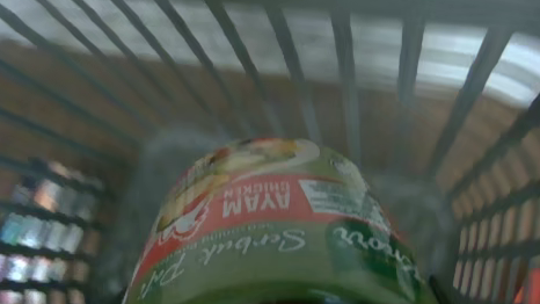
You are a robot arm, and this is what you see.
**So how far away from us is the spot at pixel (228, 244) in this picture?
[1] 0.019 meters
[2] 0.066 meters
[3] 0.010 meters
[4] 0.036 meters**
2

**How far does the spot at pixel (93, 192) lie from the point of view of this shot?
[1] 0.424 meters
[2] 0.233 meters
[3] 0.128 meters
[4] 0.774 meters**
1

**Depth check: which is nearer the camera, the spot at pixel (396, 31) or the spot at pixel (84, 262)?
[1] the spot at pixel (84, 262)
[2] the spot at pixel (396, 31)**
2

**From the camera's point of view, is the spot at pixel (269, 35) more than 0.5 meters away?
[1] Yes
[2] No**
2

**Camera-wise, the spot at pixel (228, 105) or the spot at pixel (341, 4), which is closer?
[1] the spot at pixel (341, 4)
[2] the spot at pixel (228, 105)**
1

